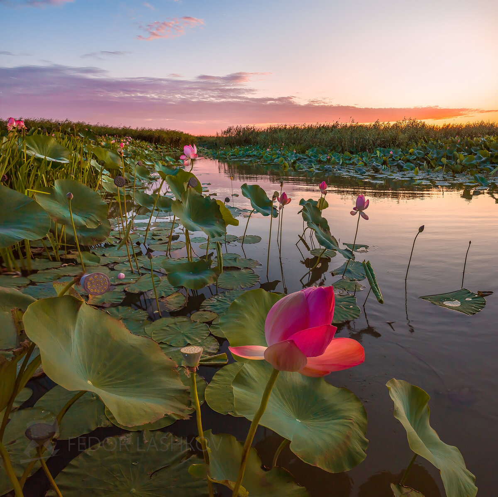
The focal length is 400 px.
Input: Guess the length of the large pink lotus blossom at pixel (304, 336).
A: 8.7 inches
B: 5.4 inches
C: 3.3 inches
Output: A: 8.7 inches
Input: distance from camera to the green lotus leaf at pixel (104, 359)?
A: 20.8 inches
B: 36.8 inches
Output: B: 36.8 inches
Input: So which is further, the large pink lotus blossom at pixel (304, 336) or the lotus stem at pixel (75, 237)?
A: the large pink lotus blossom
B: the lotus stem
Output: B: the lotus stem
